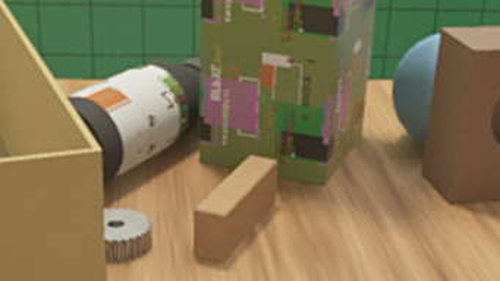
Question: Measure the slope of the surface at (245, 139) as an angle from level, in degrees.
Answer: 90

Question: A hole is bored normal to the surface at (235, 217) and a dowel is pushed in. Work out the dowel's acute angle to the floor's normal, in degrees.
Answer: 89

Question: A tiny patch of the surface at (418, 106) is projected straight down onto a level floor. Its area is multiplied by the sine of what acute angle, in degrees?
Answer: 2

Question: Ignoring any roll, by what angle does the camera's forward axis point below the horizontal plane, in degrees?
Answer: 22

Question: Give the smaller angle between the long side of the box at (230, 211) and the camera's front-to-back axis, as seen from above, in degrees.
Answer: 21

